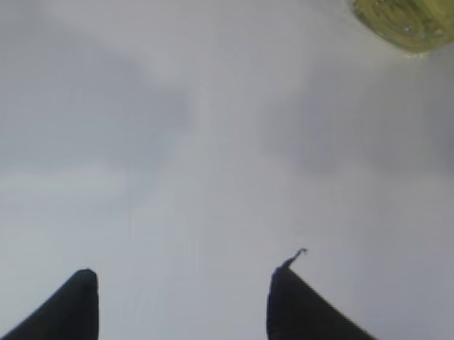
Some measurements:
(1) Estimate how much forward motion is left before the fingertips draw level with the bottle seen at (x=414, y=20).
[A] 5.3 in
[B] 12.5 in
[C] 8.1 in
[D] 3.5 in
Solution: A
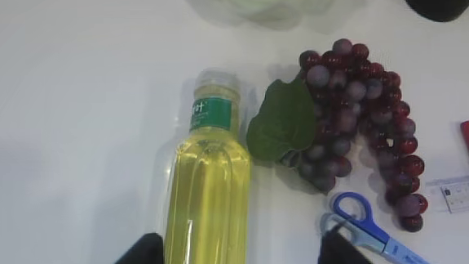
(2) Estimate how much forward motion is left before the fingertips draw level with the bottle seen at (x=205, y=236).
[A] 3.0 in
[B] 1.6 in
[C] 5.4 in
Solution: C
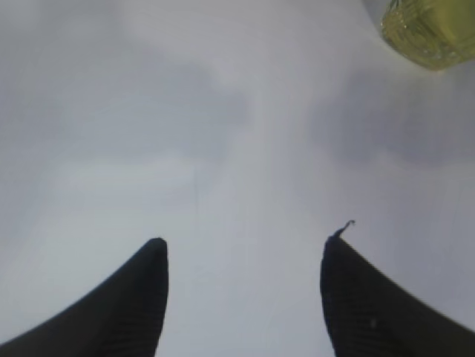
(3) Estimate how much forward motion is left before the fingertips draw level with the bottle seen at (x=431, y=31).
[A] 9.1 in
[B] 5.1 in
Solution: B
